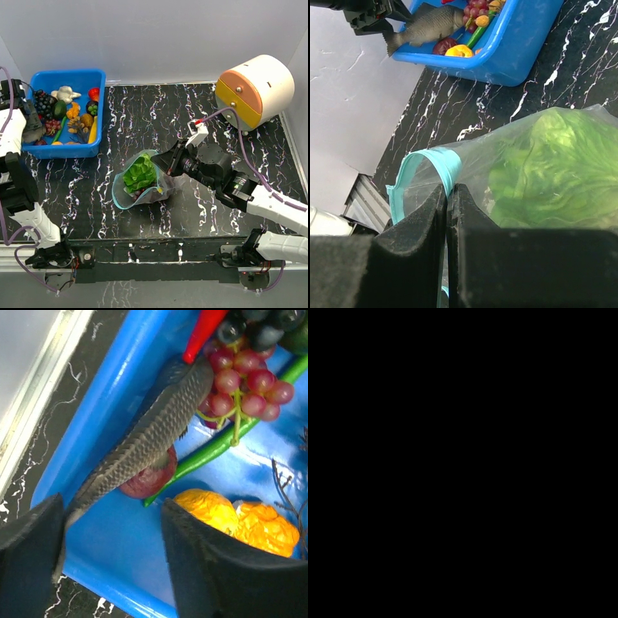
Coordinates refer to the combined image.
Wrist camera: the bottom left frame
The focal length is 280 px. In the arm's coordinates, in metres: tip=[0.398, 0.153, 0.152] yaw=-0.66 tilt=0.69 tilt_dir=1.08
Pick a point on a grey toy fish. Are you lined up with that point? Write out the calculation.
Grey toy fish: at (149, 438)
Going straight down, the gripper lands at: (132, 458)
Offset right in the image ≈ 0.019 m
Offset up in the image ≈ 0.031 m
Image right, in the arm's axes = (cos(yaw), sin(yaw)) = (cos(-0.66), sin(-0.66)) = (0.790, -0.613)
Image up, in the arm's axes = (-sin(yaw), cos(yaw)) = (0.613, 0.790)
Move = offset right × image right + offset up × image up = 0.019 × (0.790, -0.613) + 0.031 × (0.613, 0.790) = (0.034, 0.013) m
Goal = tip + move = (0.398, 0.153) + (0.034, 0.013) = (0.432, 0.166) m
Distance to move = √(0.034² + 0.013²) = 0.036 m
Lined up (within 0.02 m)? 0.036 ≥ 0.02, so no
